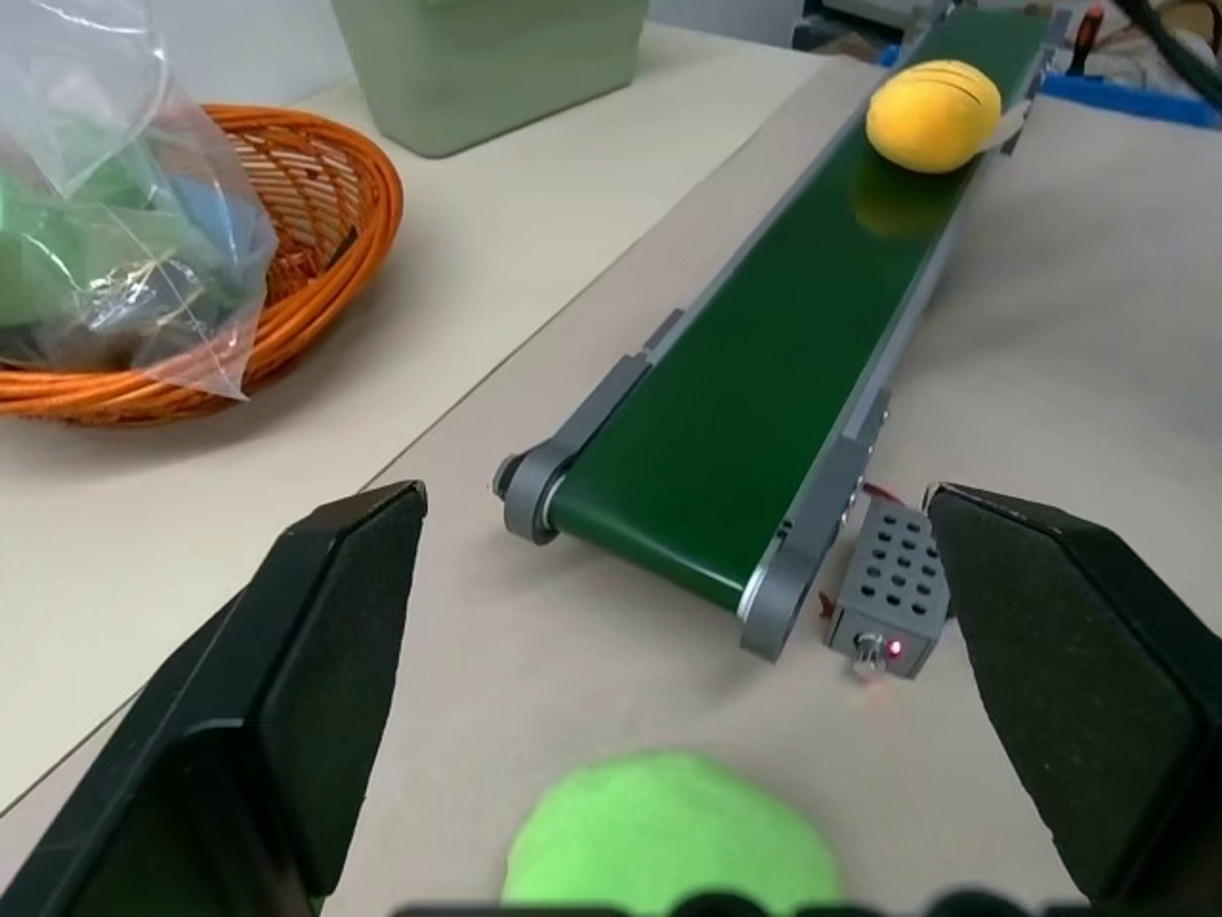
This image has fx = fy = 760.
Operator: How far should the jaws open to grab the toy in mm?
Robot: 69 millimeters
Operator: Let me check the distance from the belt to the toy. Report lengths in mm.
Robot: 243 millimeters
